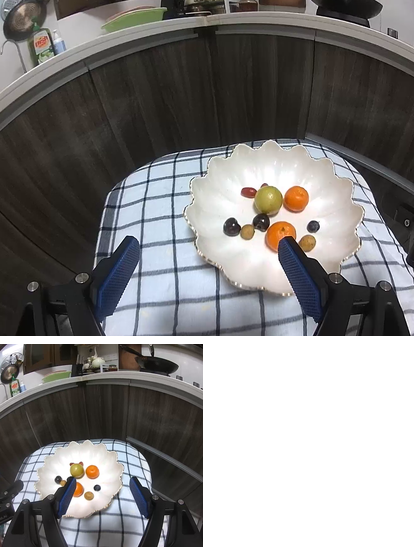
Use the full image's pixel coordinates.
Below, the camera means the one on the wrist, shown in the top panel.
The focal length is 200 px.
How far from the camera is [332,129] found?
50.9 centimetres

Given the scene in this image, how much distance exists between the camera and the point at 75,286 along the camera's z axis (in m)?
0.057

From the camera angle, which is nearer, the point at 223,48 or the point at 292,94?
the point at 292,94

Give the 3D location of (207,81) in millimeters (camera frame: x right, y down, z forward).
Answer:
(3, -336, 702)

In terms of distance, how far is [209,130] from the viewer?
32.50 inches

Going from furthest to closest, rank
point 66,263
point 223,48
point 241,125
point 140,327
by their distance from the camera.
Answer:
point 241,125 → point 223,48 → point 66,263 → point 140,327

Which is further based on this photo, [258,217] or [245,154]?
[245,154]

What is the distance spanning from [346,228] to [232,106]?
615mm

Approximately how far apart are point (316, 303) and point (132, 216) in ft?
1.176

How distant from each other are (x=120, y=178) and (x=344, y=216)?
1.929 ft

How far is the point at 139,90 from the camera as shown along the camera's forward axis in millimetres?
508

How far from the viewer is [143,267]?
10.79 inches

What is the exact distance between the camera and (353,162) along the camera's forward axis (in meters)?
0.505

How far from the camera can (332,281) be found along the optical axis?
61 millimetres

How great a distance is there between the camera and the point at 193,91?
66.9cm

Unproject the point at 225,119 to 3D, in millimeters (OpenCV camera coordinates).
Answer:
(78, -205, 812)

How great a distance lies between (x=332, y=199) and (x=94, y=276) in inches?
14.13
